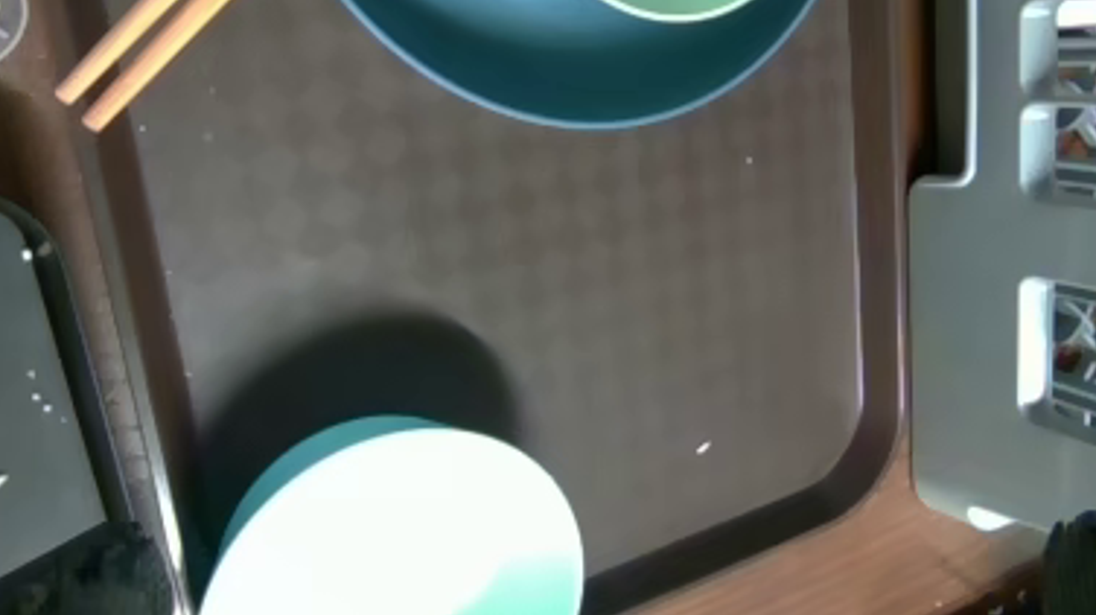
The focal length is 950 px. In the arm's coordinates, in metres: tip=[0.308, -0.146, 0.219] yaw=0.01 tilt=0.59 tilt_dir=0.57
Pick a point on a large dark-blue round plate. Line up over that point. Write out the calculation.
Large dark-blue round plate: at (569, 65)
Where the gripper would land: (231, 239)
Offset right in the picture ≈ 0.107 m
Offset up in the picture ≈ 0.054 m
Picture right, in the arm's axes = (cos(yaw), sin(yaw)) = (cos(0.01), sin(0.01)) = (1.000, 0.010)
Picture up, in the arm's axes = (-sin(yaw), cos(yaw)) = (-0.010, 1.000)
Move = offset right × picture right + offset up × picture up = 0.107 × (1.000, 0.010) + 0.054 × (-0.010, 1.000) = (0.106, 0.055) m
New position = tip + move = (0.308, -0.146) + (0.106, 0.055) = (0.414, -0.091) m
Distance to move = √(0.106² + 0.055²) = 0.119 m
Lined up before moving (within 0.02 m)? 0.119 ≥ 0.02, so no
